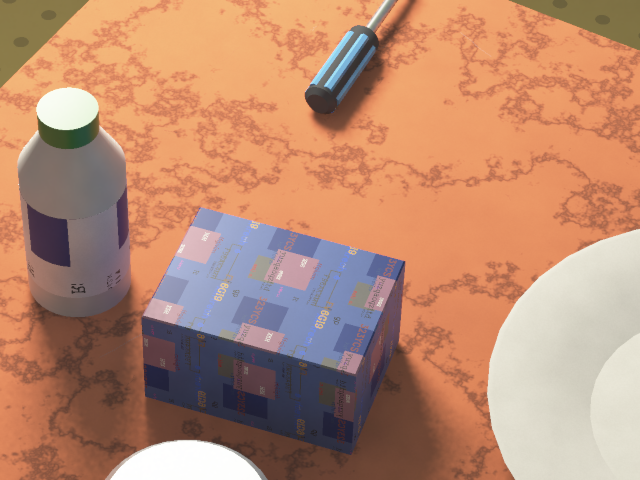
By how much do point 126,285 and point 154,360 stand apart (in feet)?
0.259

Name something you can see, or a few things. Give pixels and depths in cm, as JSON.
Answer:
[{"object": "box", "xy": [273, 329], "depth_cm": 106.6}]

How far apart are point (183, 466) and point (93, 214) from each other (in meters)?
0.140

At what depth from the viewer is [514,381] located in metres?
1.107

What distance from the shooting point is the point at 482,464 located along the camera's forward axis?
1.091m

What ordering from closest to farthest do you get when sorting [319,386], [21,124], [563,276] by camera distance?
[319,386] → [563,276] → [21,124]

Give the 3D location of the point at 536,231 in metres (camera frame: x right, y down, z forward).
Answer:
(0.117, -0.005, 1.201)

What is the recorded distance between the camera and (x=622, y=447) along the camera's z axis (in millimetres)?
1096

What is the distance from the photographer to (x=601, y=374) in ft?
3.700

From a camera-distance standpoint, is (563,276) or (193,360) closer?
(193,360)

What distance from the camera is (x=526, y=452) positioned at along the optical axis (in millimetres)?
1076

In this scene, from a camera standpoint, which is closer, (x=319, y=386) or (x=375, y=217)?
(x=319, y=386)

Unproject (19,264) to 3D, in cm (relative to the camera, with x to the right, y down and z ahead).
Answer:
(-15.9, 1.3, 117.4)

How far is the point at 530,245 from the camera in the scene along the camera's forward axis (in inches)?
47.01

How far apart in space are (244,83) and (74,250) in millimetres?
205

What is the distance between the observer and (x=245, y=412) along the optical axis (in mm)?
1095

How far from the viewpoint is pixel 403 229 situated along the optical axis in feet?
3.936

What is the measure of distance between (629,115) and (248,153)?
0.220 m
